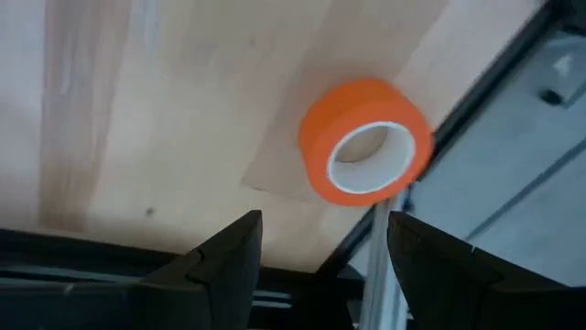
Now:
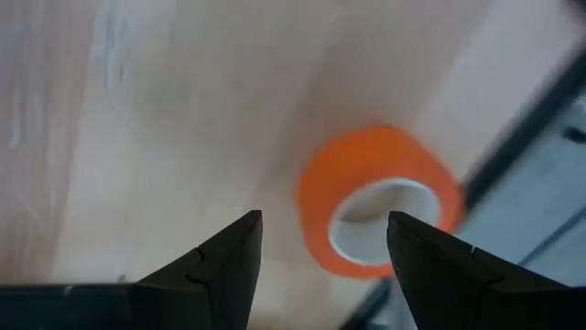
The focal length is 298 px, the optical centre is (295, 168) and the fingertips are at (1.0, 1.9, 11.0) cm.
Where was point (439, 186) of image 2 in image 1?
[415, 129]
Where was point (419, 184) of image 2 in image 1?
[400, 127]
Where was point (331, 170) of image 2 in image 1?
[327, 119]
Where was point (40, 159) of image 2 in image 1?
[85, 106]
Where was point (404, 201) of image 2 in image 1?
[387, 140]
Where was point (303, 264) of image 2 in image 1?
[301, 199]
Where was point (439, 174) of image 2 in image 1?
[416, 119]
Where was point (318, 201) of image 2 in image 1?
[316, 143]
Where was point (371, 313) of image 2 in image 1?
[355, 244]
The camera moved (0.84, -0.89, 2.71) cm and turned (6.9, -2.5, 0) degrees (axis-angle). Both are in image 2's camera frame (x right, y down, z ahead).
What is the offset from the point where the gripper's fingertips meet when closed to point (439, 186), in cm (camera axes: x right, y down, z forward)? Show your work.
Match in image 1: (415, 129)
Lens distortion: small
Without the rotation = (415, 129) rotated by (-6.9, 2.5, 0) degrees = (429, 165)
Parallax in y = 165 - 186 = -21 px
Pixels from centre = 165 - 168 = -3 px
Depth = (focal length · move down - pixels from centre · move ahead) / parallax = (298 · (-0.89) - (-3) · 2.71) / (-21) = (-265.22 - (-8.13)) / (-21) = -257.09 / (-21) = 12.2 cm
Right of the camera = (x - centre x) · depth / focal length = (439 - 295) · 12.2 / 298 = 5.9 cm
Down from the camera = (y - centre y) · depth / focal length = (186 - 168) · 12.2 / 298 = 0.7 cm
Offset = (right, down, depth) - fingertips = (5.9, 0.7, 12.2) - (1.0, 1.9, 11.0) = (4.9, -1.2, 1.2) cm
If I closed now, would that point be between the fingertips? no
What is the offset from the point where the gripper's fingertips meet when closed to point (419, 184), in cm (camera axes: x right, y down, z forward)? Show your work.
Match in image 1: (400, 127)
Lens distortion: small
Without the rotation = (400, 127) rotated by (-6.9, 2.5, 0) degrees = (414, 163)
Parallax in y = 163 - 184 = -21 px
Pixels from centre = 163 - 168 = -5 px
Depth = (focal length · move down - pixels from centre · move ahead) / parallax = (298 · (-0.89) - (-5) · 2.71) / (-21) = (-265.22 - (-13.55)) / (-21) = -251.67 / (-21) = 12.0 cm
Right of the camera = (x - centre x) · depth / focal length = (419 - 295) · 12.0 / 298 = 5.0 cm
Down from the camera = (y - centre y) · depth / focal length = (184 - 168) · 12.0 / 298 = 0.6 cm
Offset = (right, down, depth) - fingertips = (5.0, 0.6, 12.0) - (1.0, 1.9, 11.0) = (4.0, -1.3, 1.0) cm
If I closed now, would that point be between the fingertips? maybe
